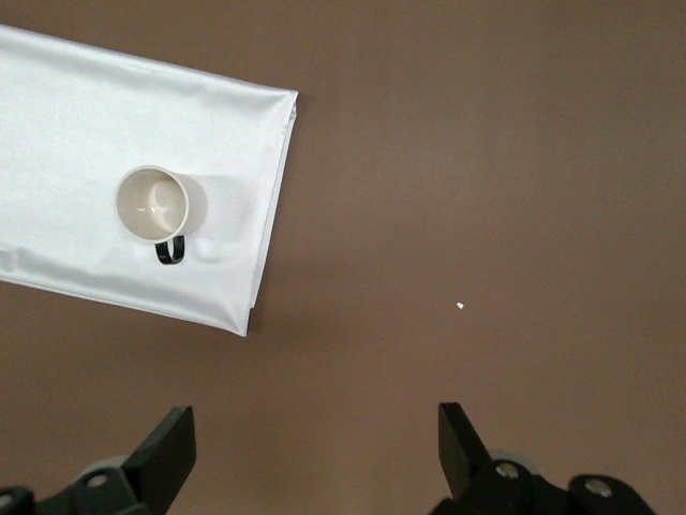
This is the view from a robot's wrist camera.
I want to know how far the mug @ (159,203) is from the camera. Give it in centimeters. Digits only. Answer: 59.3
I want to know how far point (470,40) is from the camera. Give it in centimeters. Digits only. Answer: 56.9
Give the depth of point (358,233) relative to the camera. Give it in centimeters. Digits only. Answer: 59.7
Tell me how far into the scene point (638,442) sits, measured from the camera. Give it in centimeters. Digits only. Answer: 62.6
